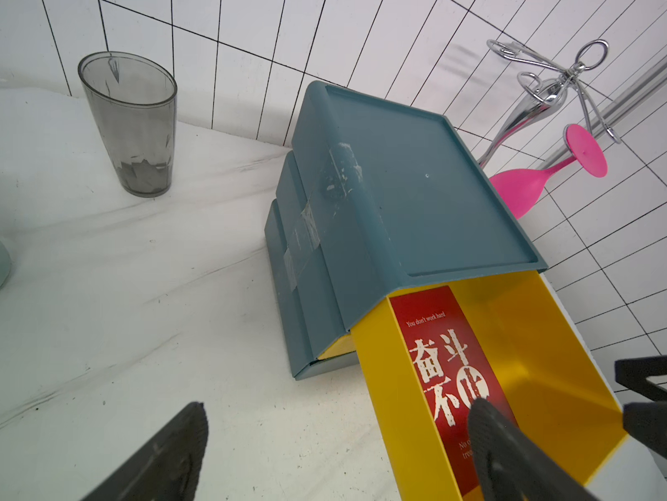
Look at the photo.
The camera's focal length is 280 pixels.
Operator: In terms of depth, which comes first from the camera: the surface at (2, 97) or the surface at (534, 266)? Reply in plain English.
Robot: In this photo, of the surface at (2, 97) and the surface at (534, 266), the one closer to the camera is the surface at (534, 266).
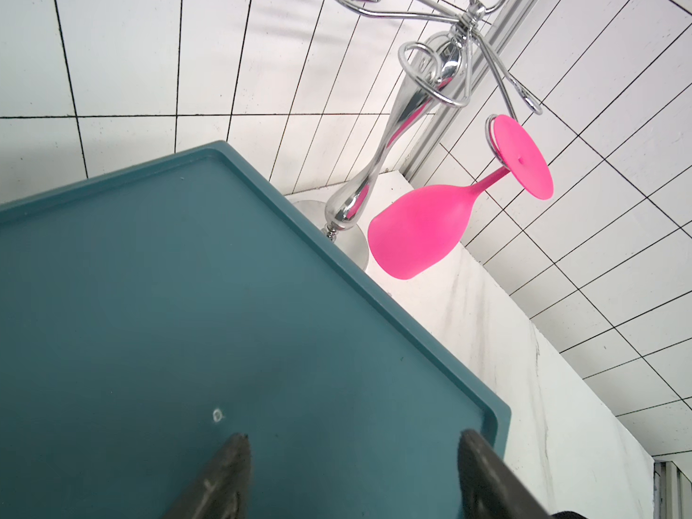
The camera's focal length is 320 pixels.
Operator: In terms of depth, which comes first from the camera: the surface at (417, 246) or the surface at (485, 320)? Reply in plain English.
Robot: In this photo, of the surface at (417, 246) and the surface at (485, 320), the one closer to the camera is the surface at (417, 246).
